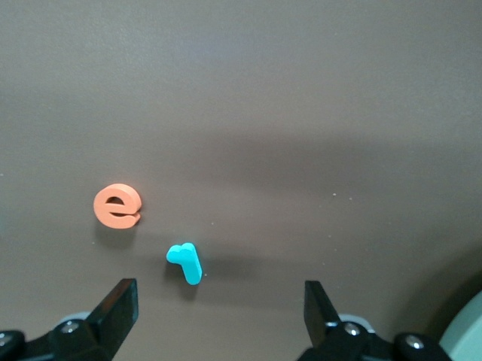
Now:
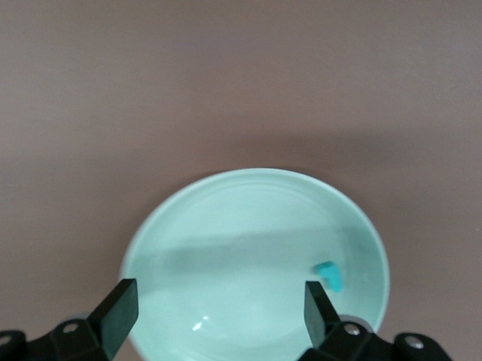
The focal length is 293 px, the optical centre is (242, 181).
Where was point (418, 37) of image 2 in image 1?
out of view
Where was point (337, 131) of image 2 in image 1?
out of view
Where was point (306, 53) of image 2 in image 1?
out of view
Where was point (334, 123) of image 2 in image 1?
out of view
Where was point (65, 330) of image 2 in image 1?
on the gripper
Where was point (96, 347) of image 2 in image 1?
on the gripper
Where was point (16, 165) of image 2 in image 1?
[350, 172]
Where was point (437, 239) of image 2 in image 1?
out of view
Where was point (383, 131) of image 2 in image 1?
out of view
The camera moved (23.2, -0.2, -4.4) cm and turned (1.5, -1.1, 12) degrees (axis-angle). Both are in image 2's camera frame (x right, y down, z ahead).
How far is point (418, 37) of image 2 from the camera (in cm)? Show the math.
Match in image 1: out of view, so can't triangulate
Depth by eye ≈ 20.4 cm
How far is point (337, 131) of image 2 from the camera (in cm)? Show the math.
Match in image 1: out of view, so can't triangulate
Depth by eye ≈ 21.7 cm
